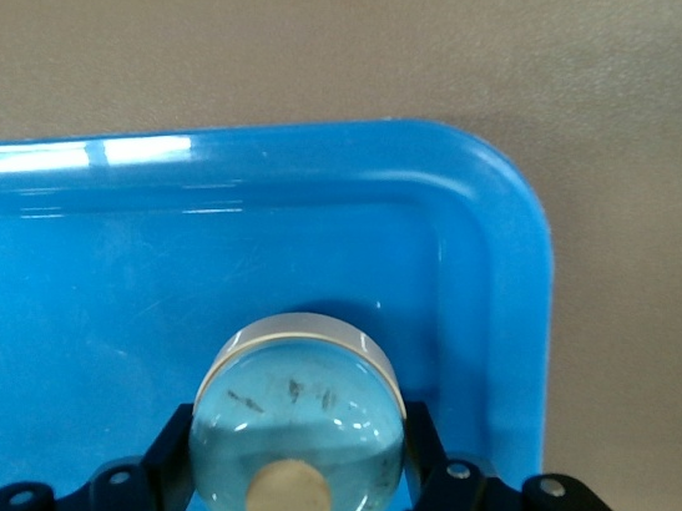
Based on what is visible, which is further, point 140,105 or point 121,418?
point 121,418

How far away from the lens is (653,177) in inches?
5.41

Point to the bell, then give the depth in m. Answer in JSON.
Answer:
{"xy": [297, 425], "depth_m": 0.115}

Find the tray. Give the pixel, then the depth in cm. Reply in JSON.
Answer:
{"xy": [480, 195], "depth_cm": 11.3}

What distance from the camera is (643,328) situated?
0.487 ft

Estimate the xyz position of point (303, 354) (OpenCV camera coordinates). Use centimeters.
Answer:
(-1.0, 2.5, 12.4)

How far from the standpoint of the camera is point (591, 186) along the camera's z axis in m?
0.140

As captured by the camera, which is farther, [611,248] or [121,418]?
[121,418]

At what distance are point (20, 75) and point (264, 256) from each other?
0.098 metres

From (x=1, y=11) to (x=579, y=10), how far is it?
17.2 cm

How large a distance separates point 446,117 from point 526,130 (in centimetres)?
2.3

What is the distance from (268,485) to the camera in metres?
0.110

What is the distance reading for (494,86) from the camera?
5.36 inches

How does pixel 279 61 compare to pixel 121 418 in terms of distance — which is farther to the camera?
pixel 121 418

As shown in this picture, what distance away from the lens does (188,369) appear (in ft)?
0.550

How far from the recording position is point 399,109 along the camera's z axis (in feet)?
0.461

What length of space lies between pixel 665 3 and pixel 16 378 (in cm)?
24.1

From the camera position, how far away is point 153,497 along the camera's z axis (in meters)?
0.115

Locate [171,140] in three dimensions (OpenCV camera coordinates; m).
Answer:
(-0.041, -0.028, 0.115)
